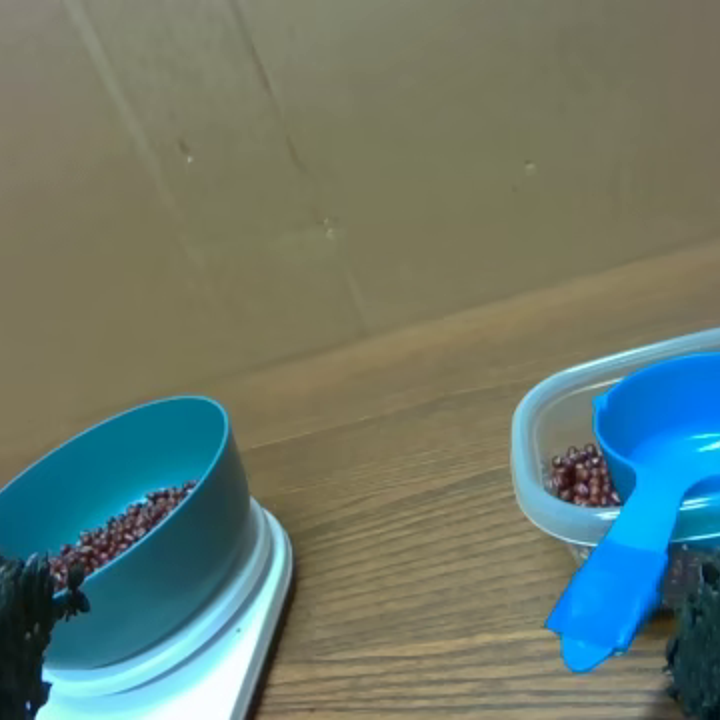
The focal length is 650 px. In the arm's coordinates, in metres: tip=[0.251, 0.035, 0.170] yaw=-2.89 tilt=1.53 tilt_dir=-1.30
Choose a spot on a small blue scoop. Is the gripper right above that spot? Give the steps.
Small blue scoop: at (711, 423)
Where the gripper would land: below the image
Gap right in the image ≈ 0.115 m
Gap up in the image ≈ 0.188 m
Image right, in the arm's axes = (cos(yaw), sin(yaw)) = (cos(-2.89), sin(-2.89)) = (-0.969, -0.249)
Image up, in the arm's axes = (-sin(yaw), cos(yaw)) = (0.249, -0.969)
Move = gap right × image right + gap up × image up = 0.115 × (-0.969, -0.249) + 0.188 × (0.249, -0.969) = (-0.065, -0.211) m
Target = tip + move = (0.251, 0.035) + (-0.065, -0.211) = (0.186, -0.176) m
Distance to move = √((-0.065)² + (-0.211)²) = 0.221 m
Lined up (within 0.02 m)? 0.221 ≥ 0.02, so no
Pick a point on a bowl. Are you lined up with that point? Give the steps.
Bowl: at (161, 447)
Where the gripper would land: below the image
Gap right in the image ≈ -0.192 m
Gap up in the image ≈ 0.278 m
Image right, in the arm's axes = (cos(yaw), sin(yaw)) = (cos(-2.89), sin(-2.89)) = (-0.969, -0.249)
Image up, in the arm's axes = (-sin(yaw), cos(yaw)) = (0.249, -0.969)
Move = gap right × image right + gap up × image up = -0.192 × (-0.969, -0.249) + 0.278 × (0.249, -0.969) = (0.255, -0.222) m
Target = tip + move = (0.251, 0.035) + (0.255, -0.222) = (0.506, -0.187) m
Distance to move = √(0.255² + (-0.222)²) = 0.338 m
Lined up (within 0.02 m)? 0.338 ≥ 0.02, so no
